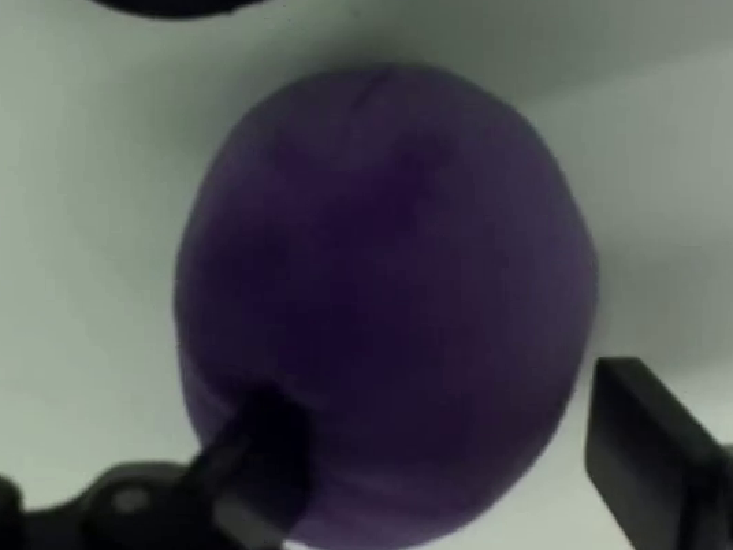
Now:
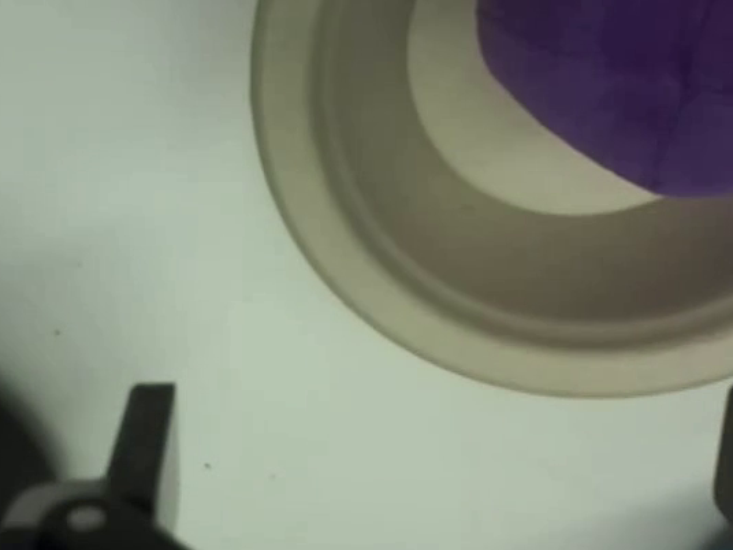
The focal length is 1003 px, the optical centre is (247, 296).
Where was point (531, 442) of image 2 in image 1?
out of view
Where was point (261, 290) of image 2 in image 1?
out of view
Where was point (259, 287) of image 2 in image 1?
out of view
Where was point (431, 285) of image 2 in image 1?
out of view
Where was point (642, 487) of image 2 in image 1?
out of view
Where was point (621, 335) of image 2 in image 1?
out of view
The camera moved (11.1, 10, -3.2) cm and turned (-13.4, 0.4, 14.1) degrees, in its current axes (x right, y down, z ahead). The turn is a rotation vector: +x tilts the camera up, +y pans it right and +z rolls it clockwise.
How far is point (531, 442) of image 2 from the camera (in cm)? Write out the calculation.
In image 1: out of view, so can't triangulate
Depth: about 31.5 cm
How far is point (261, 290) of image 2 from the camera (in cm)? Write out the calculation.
In image 1: out of view, so can't triangulate
Depth: about 29.9 cm
